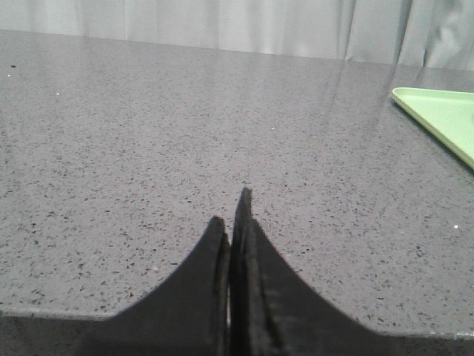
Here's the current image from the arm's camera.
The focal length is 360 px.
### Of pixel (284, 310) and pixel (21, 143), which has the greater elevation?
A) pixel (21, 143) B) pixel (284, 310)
B) pixel (284, 310)

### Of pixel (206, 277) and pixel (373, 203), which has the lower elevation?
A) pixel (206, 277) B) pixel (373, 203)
B) pixel (373, 203)

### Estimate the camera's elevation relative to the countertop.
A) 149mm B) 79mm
A) 149mm

